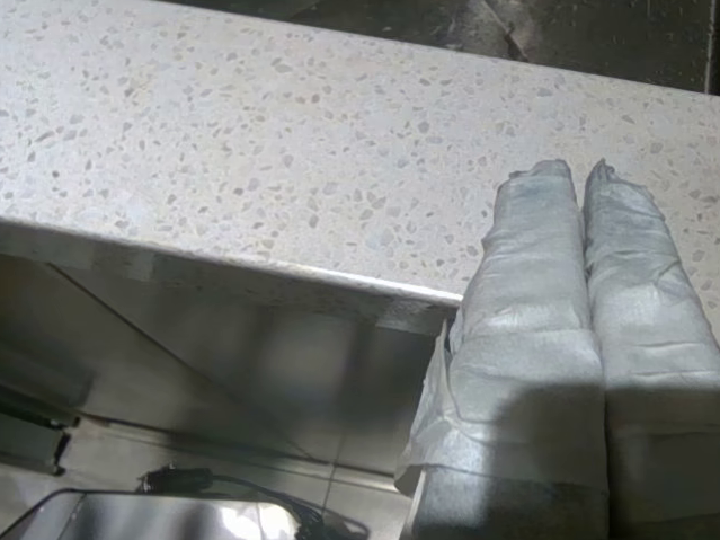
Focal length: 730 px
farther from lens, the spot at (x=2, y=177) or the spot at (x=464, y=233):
spot at (x=2, y=177)
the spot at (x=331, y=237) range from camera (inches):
10.0
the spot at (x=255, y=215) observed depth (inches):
10.4
